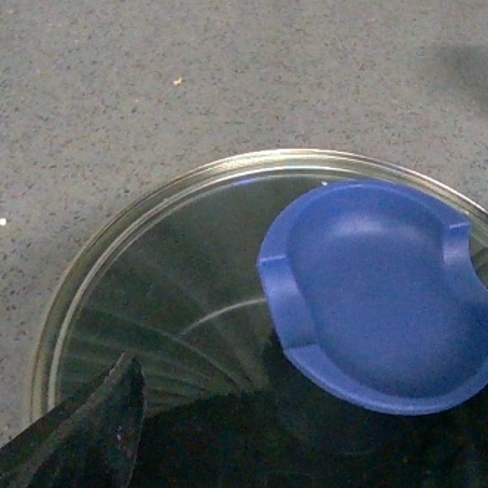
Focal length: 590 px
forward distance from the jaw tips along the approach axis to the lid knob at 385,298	4 cm
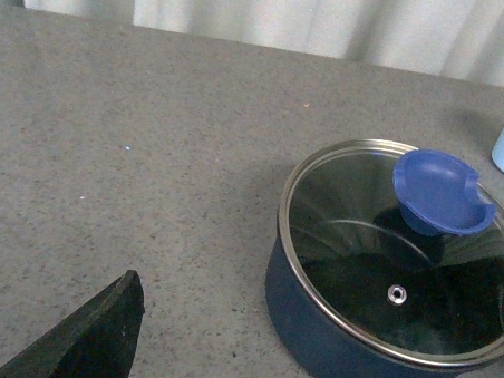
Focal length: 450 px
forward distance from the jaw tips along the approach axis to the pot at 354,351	9 cm
